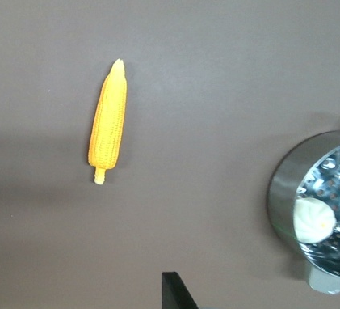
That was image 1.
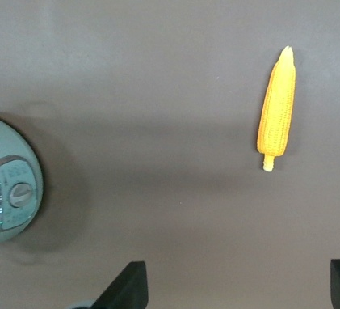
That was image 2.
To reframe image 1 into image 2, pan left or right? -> left
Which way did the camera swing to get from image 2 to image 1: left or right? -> right
